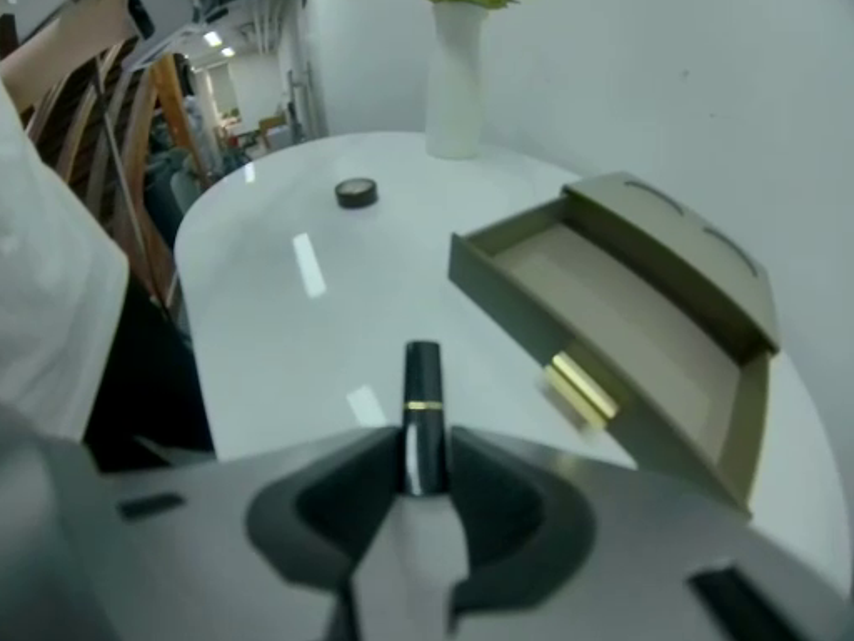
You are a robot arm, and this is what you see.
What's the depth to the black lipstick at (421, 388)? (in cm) Estimated at 12.0 centimeters.
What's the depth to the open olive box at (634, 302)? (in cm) Estimated at 16.9 centimeters.
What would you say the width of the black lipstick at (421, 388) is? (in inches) Probably around 0.7 inches.
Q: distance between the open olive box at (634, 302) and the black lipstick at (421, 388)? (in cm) Approximately 18.7 centimeters.
